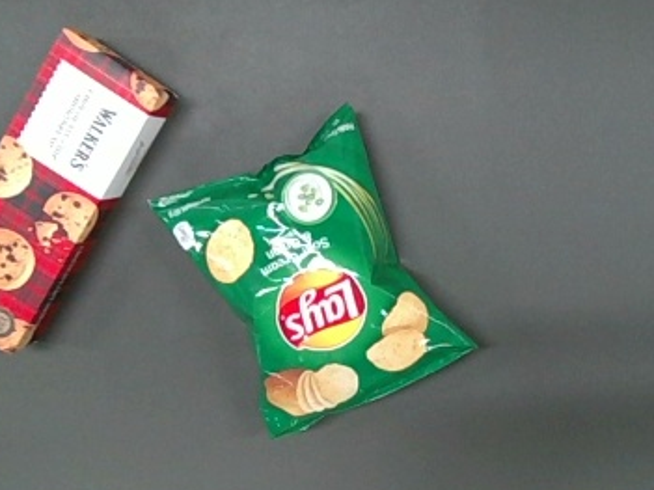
Say the depth of the spot at (92,226). Measure in centimetres. Return JSON. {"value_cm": 52.7}
Quick check: how far is the spot at (153,392) from the spot at (71,302)? Measure in centimetres. Return JSON. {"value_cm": 9.3}
Can you tell if the spot at (382,19) is more than 120 centimetres away from the camera? Return JSON. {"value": false}
camera to the spot at (153,392) distance pls
Measure in centimetres. Return JSON. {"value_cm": 57.6}
How far is the spot at (28,209) from me, looking through this camera? Measure in centimetres. Return JSON. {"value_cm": 52.2}
The spot at (92,226) is how far from the spot at (382,19)? Measure in centimetres. Return JSON. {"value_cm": 25.2}
Give me the direct distance from the spot at (513,351) to the spot at (28,209). Measure in centimetres. Return JSON. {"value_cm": 36.5}
is the spot at (71,302) closer than 90 centimetres to the camera
Return JSON. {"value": true}
